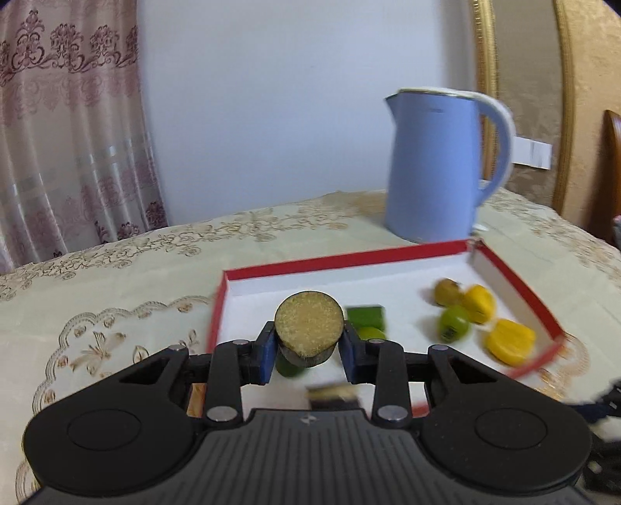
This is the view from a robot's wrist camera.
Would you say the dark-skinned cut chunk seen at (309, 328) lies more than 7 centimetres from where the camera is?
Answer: yes
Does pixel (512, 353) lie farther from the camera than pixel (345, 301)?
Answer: no
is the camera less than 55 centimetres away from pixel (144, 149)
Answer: no
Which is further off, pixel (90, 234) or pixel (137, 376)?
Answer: pixel (90, 234)
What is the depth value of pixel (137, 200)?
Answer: 106.2 centimetres
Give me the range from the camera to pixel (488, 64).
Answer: 59.5 centimetres
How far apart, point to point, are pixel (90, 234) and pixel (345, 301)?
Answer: 96.2 centimetres
